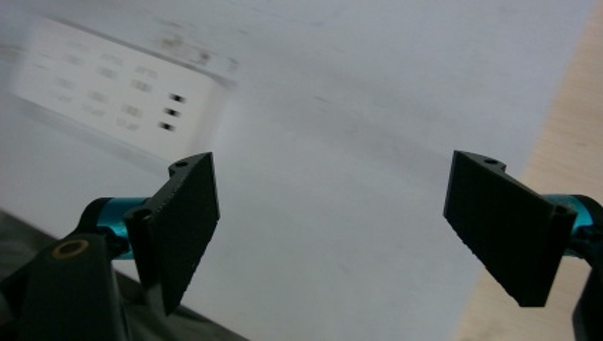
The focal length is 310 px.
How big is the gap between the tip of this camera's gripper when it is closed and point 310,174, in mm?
176

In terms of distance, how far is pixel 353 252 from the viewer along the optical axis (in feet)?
0.910

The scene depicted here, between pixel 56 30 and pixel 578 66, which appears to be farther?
pixel 56 30

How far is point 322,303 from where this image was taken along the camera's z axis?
280 millimetres

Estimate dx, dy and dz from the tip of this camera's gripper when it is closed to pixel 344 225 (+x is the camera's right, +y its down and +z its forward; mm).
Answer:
(31, 43, 168)

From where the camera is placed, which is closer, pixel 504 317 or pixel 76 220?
pixel 504 317

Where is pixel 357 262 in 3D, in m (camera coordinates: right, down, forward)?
(0.051, 0.082, 0.276)

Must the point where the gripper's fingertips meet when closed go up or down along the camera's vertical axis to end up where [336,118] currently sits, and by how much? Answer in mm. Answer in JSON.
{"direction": "up", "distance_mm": 54}

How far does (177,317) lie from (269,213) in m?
0.140

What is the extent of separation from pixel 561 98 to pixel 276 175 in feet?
0.845

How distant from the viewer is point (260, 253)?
29.3 centimetres

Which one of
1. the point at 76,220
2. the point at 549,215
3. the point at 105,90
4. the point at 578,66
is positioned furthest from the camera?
the point at 76,220

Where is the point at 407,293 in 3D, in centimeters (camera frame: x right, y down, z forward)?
(9.2, 10.7, 26.7)

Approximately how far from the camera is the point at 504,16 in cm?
26.6

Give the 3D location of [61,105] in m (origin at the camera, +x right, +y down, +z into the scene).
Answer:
(-0.239, -0.064, 0.307)

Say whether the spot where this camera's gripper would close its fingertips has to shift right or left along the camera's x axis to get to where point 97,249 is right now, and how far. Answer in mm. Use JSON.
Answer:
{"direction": "left", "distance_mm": 49}

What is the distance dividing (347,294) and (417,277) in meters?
0.062

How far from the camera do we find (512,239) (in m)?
0.078

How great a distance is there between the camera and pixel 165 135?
0.941ft

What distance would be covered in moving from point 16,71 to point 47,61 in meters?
0.084

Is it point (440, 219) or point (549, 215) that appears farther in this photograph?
point (440, 219)

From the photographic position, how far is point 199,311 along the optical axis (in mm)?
301

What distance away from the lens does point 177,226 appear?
76mm

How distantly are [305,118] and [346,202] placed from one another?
87 mm

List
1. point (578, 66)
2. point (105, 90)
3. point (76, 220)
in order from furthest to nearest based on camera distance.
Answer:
point (76, 220), point (105, 90), point (578, 66)

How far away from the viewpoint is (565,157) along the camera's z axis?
0.262 m

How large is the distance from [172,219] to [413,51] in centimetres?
27.0
